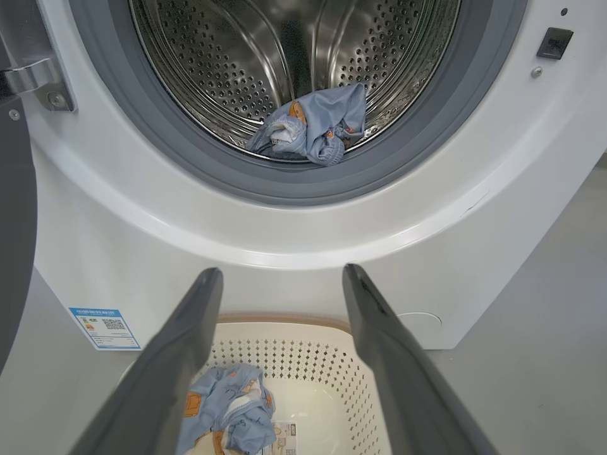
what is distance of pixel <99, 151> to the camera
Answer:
about 259 millimeters
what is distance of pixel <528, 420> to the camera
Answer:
about 450 millimeters
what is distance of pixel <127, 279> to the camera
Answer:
about 343 millimeters
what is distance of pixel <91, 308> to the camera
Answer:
about 375 millimeters
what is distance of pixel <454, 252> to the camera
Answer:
about 355 millimeters
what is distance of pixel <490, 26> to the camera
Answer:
about 225 millimeters
